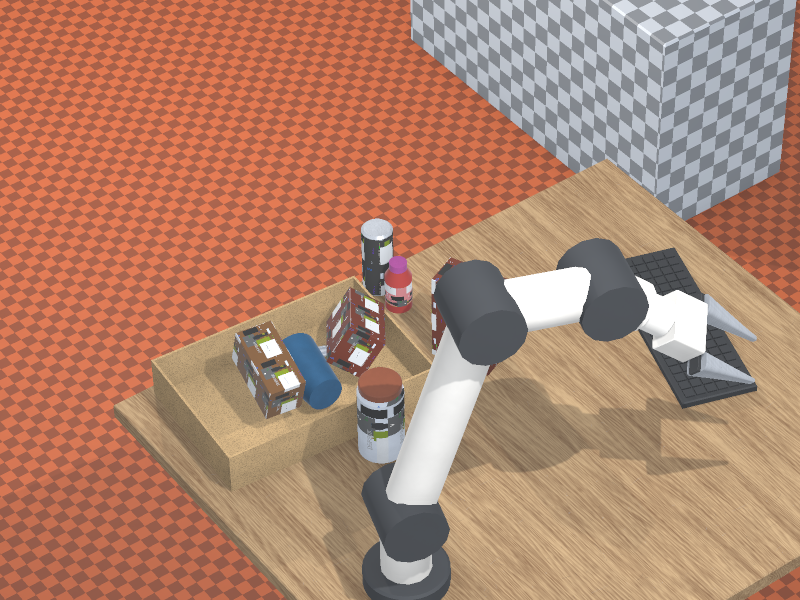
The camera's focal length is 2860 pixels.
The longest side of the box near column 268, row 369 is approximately 0.5ft.
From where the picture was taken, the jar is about 14.6ft away.
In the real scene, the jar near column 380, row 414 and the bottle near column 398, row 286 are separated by 1.2ft, point to point.
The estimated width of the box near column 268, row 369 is 0.3ft.
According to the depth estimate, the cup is 15.0ft from the camera.
